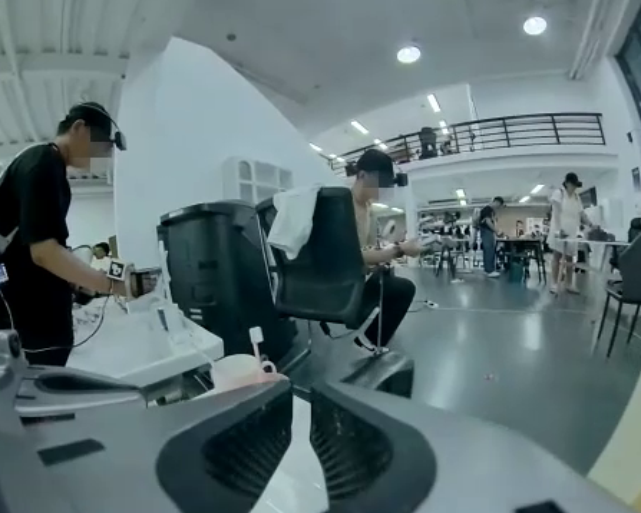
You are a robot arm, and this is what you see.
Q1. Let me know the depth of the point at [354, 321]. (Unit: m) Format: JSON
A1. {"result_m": 0.90}

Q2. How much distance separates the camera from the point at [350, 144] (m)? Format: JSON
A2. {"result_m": 6.34}

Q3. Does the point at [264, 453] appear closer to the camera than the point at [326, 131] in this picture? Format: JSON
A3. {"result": true}

